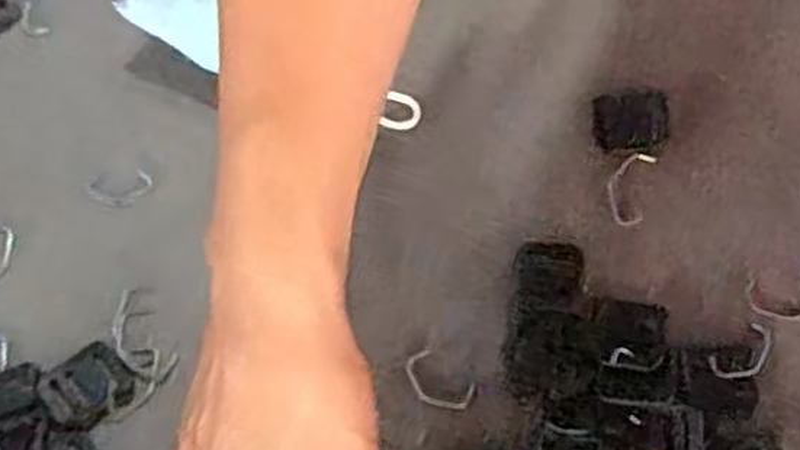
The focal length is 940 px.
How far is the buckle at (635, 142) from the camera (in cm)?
43.7
